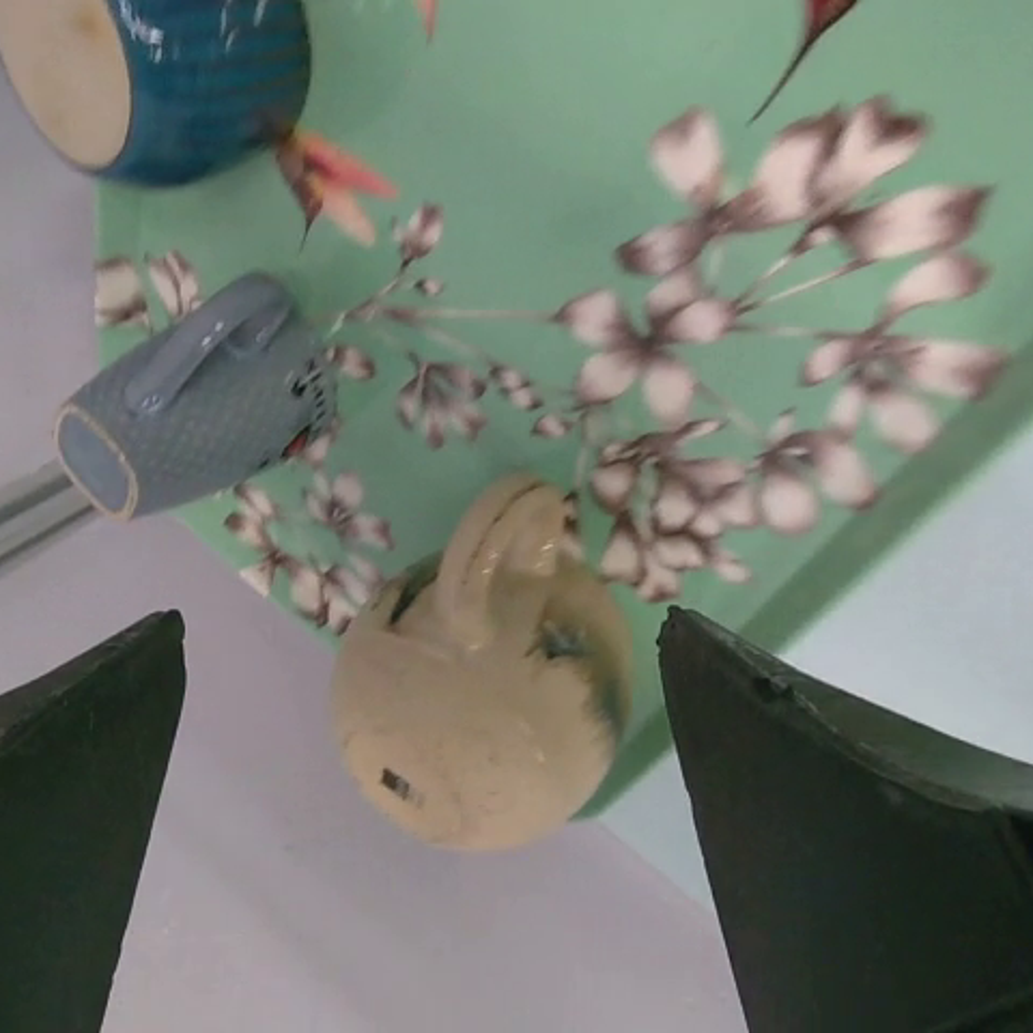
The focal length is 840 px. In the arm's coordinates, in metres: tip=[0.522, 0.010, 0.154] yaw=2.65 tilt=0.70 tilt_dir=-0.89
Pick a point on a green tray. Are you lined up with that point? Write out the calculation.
Green tray: at (519, 119)
Spot straight below the gripper: (712, 366)
Gap right in the image ≈ -0.064 m
Gap up in the image ≈ 0.056 m
Image right, in the arm's axes = (cos(yaw), sin(yaw)) = (cos(2.65), sin(2.65)) = (-0.882, 0.472)
Image up, in the arm's axes = (-sin(yaw), cos(yaw)) = (-0.472, -0.882)
Move = gap right × image right + gap up × image up = -0.064 × (-0.882, 0.472) + 0.056 × (-0.472, -0.882) = (0.030, -0.080) m
Goal = tip + move = (0.522, 0.010) + (0.030, -0.080) = (0.552, -0.070) m
Distance to move = √(0.030² + (-0.080)²) = 0.085 m
Lined up (within 0.02 m)? 0.085 ≥ 0.02, so no
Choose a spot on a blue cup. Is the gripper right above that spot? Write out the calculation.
Blue cup: at (151, 91)
Spot straight below the gripper: (712, 366)
Gap right in the image ≈ -0.141 m
Gap up in the image ≈ 0.065 m
Image right, in the arm's axes = (cos(yaw), sin(yaw)) = (cos(2.65), sin(2.65)) = (-0.882, 0.472)
Image up, in the arm's axes = (-sin(yaw), cos(yaw)) = (-0.472, -0.882)
Move = gap right × image right + gap up × image up = -0.141 × (-0.882, 0.472) + 0.065 × (-0.472, -0.882) = (0.094, -0.124) m
Goal = tip + move = (0.522, 0.010) + (0.094, -0.124) = (0.616, -0.114) m
Distance to move = √(0.094² + (-0.124)²) = 0.156 m
Lined up (within 0.02 m)? 0.156 ≥ 0.02, so no
